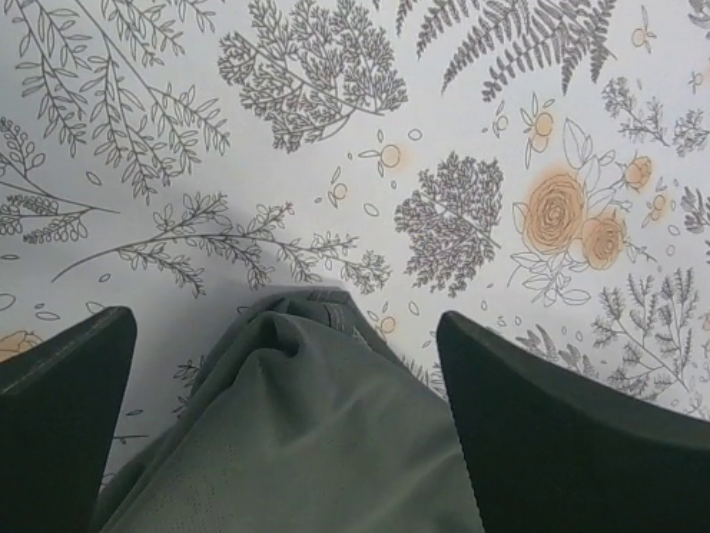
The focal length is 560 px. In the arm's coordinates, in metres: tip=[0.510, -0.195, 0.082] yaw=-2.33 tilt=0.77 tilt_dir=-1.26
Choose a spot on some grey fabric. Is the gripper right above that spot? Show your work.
Grey fabric: pixel (308, 472)
Where the gripper would land: (210, 270)
Offset right in the picture ≈ 0.033 m
Offset up in the picture ≈ -0.082 m
Picture right, in the arm's axes = (cos(yaw), sin(yaw)) = (cos(-2.33), sin(-2.33)) = (-0.688, -0.725)
Picture up, in the arm's axes = (-sin(yaw), cos(yaw)) = (0.725, -0.688)
Move = offset right × picture right + offset up × picture up = 0.033 × (-0.688, -0.725) + (-0.082) × (0.725, -0.688) = (-0.082, 0.032) m
New position = tip + move = (0.510, -0.195) + (-0.082, 0.032) = (0.428, -0.163) m
Length of the move = √((-0.082)² + 0.032²) = 0.088 m
Lined up (within 0.02 m)? 0.088 ≥ 0.02, so no
